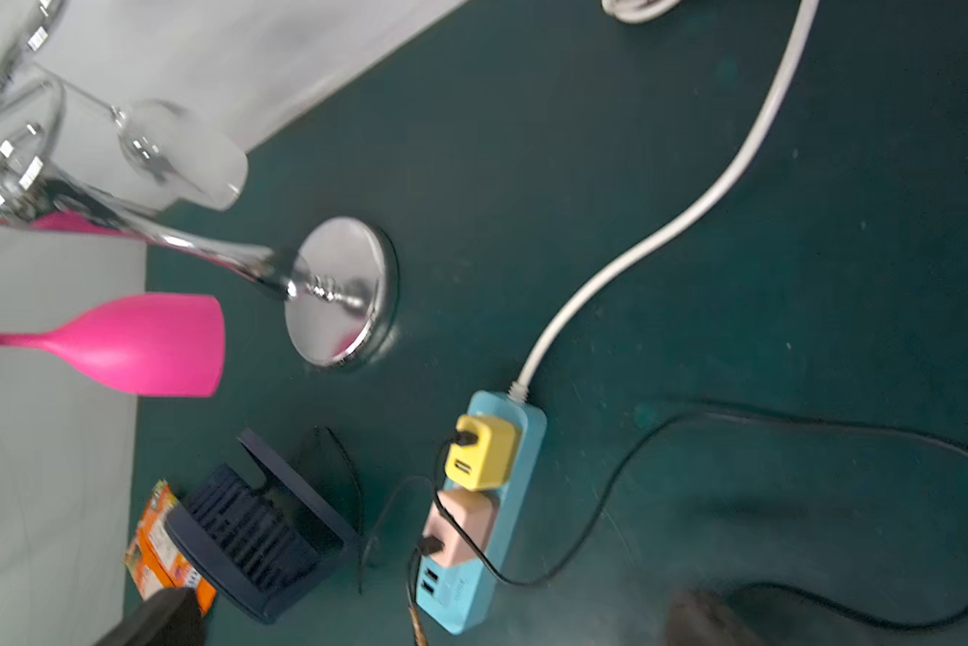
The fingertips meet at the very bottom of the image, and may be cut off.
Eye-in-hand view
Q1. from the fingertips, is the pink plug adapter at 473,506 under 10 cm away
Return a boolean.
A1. False

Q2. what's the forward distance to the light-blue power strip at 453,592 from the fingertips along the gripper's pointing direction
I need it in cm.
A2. About 18.0 cm

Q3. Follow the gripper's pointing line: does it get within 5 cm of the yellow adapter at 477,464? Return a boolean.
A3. False

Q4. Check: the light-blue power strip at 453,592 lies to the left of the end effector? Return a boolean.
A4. False

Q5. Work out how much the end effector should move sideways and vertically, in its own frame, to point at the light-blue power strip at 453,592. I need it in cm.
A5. 2.7 cm to the right; 21.9 cm down

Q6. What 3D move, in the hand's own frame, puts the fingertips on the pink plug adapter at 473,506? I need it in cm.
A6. 3.9 cm to the right; 15.1 cm down; 18.8 cm forward

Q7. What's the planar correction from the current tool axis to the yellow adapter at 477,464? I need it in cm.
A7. 4.0 cm to the right; 11.9 cm down

